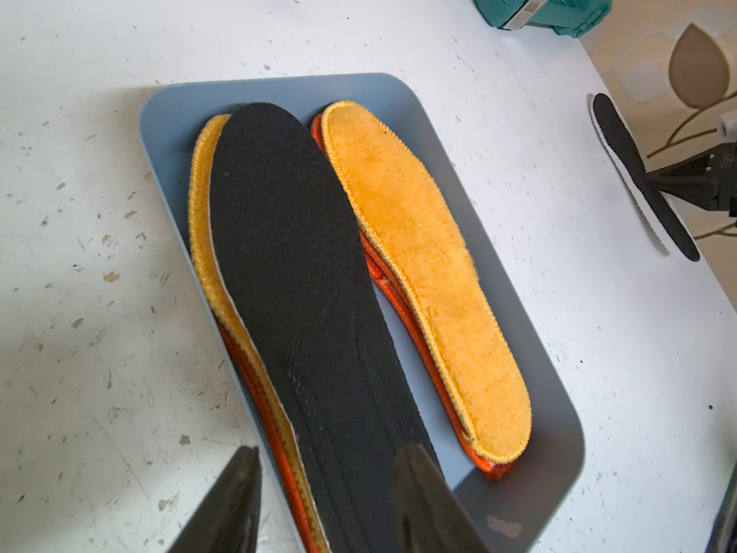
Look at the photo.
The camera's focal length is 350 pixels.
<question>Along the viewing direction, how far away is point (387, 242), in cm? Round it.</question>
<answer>21 cm.</answer>
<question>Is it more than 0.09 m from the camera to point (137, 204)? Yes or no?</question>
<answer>Yes.</answer>
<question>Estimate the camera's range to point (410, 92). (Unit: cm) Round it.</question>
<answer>25 cm.</answer>
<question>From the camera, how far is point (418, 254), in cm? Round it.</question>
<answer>22 cm.</answer>
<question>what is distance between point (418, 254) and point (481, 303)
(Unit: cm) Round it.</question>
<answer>6 cm.</answer>
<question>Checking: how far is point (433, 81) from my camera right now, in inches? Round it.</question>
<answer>13 in.</answer>
